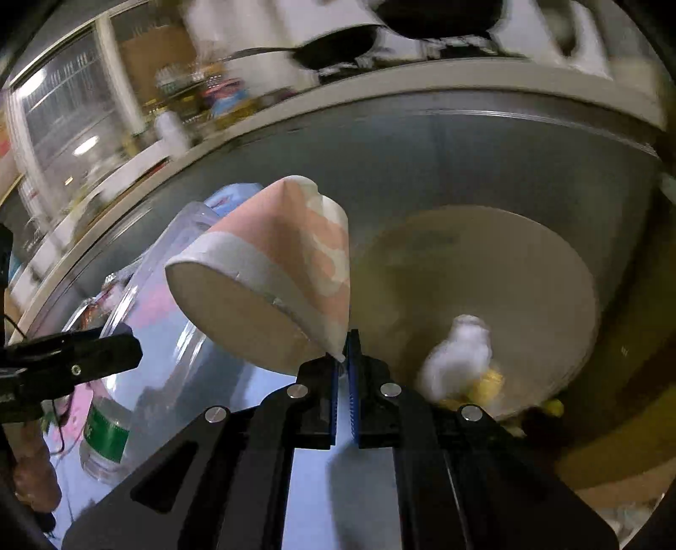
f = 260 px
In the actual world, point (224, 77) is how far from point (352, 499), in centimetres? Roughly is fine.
Estimated: 134 centimetres.
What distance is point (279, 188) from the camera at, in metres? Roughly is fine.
It's about 0.10 metres away.
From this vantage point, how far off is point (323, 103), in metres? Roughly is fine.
That's 0.44 metres.
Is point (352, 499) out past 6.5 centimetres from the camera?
Yes.
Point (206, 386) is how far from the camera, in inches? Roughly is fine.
It's 6 inches away.
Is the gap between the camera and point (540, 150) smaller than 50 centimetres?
Yes.
